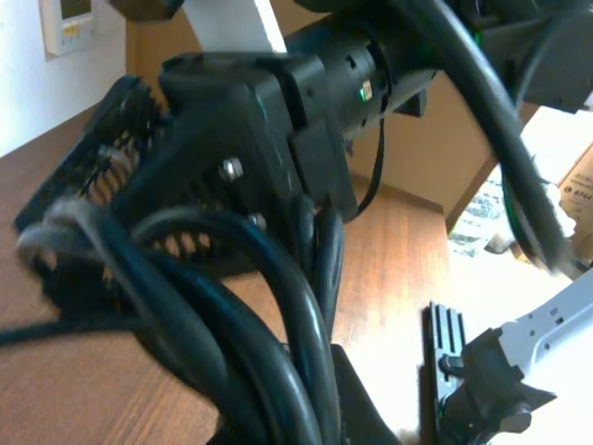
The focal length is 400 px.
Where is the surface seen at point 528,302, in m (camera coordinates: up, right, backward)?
(-0.441, 1.282, -2.145)

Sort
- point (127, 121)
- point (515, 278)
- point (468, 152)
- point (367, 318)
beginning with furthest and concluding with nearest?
point (515, 278) > point (468, 152) > point (367, 318) > point (127, 121)

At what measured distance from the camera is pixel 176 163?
0.391 feet

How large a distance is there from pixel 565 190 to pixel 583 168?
0.558ft

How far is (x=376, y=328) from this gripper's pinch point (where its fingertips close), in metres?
0.542

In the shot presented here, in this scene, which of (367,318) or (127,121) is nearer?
(127,121)

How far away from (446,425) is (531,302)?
201.8cm

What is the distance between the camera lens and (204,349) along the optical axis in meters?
0.074

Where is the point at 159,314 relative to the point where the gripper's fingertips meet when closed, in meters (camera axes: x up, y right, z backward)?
(0.016, -0.030, 0.017)

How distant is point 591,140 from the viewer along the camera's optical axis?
2.259 metres

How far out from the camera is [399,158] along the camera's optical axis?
90.4 cm

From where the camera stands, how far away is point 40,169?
2.210 ft

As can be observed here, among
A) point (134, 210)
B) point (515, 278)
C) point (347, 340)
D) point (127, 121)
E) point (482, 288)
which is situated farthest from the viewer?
point (515, 278)

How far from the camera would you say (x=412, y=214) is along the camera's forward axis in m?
0.884

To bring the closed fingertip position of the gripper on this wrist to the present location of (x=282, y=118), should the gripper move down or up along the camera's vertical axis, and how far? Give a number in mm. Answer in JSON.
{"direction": "up", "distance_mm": 67}

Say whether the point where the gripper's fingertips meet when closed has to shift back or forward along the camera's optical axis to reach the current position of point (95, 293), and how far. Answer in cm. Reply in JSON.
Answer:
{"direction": "forward", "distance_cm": 2.7}

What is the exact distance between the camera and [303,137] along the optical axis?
0.134 m

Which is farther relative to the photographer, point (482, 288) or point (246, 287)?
point (482, 288)

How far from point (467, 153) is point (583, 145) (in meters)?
1.976

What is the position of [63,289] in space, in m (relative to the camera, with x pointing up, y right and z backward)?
(-0.019, -0.067, -0.119)

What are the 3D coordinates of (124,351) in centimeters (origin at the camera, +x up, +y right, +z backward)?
(-15.2, -20.2, -48.0)

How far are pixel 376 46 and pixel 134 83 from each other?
106 mm

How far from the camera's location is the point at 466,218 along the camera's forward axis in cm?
219.2

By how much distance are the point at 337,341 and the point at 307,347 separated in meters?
0.520

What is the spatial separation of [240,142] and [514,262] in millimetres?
2673

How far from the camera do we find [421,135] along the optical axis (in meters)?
0.861
